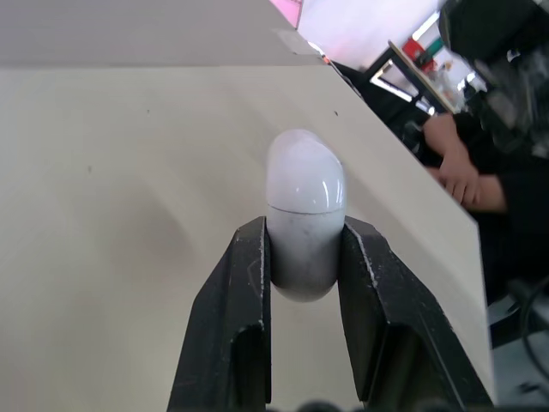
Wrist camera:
**Question:** Quick check: how far is the surface at (x=377, y=236) from the white earbud case located at (x=304, y=215)?
Options: 0.008 metres | 0.018 metres
**Answer:** 0.018 metres

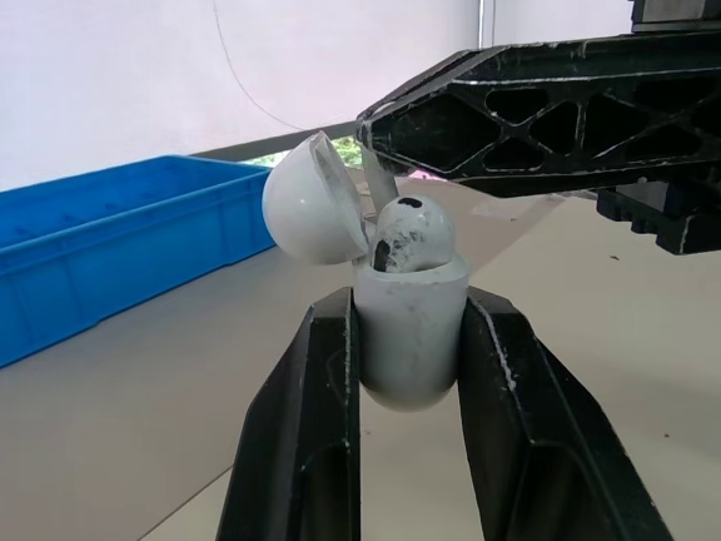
**Question:** Quick check: how far is the surface at (x=339, y=352) from the case located at (x=409, y=334)?
**Answer:** 0.014 metres

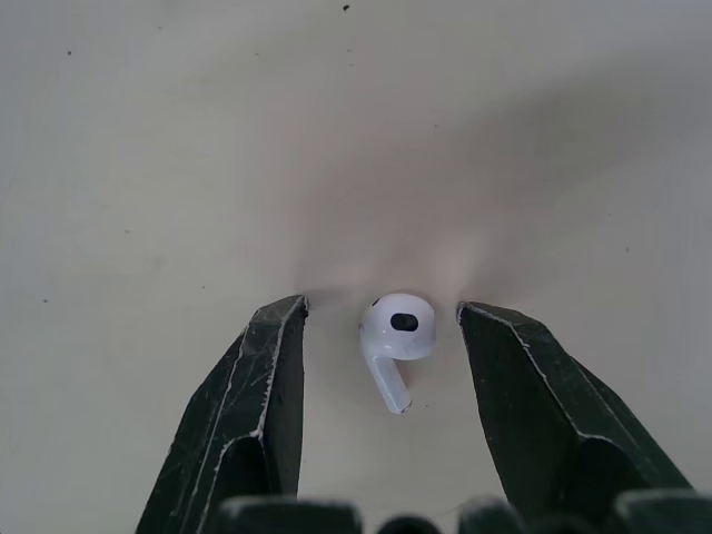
**Question:** Quick check: how far is the small white glossy earbud located at (x=397, y=323) from the surface at (x=336, y=171)?
Options: 0.076 metres | 0.038 metres
**Answer:** 0.038 metres

